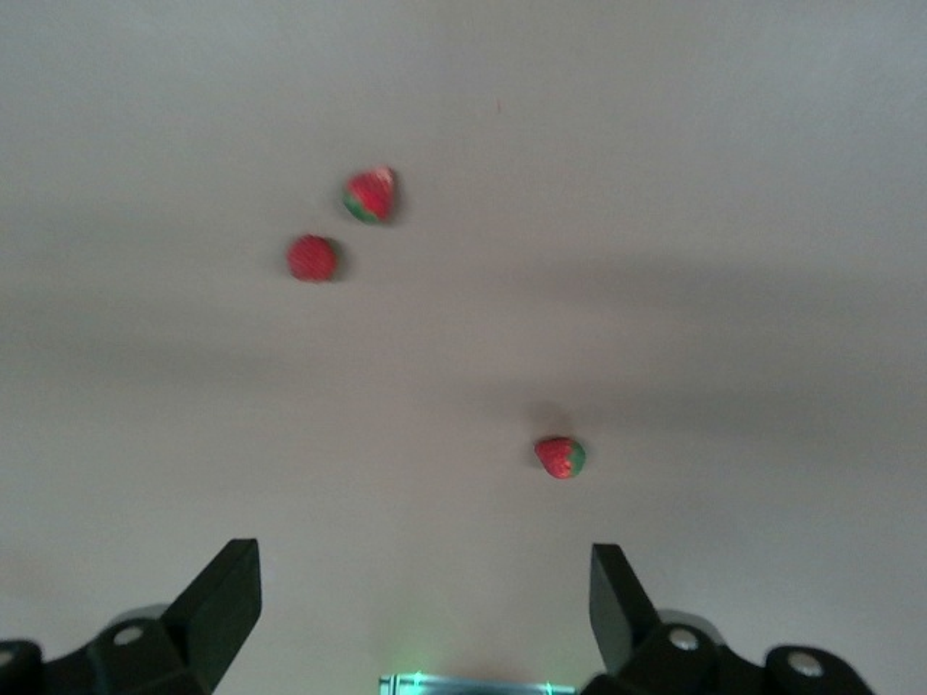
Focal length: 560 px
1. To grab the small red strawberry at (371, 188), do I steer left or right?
Left, no doubt.
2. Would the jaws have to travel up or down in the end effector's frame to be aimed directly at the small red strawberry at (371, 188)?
Shift up.
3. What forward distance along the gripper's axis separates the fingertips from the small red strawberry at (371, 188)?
20.5 centimetres along the approach axis.
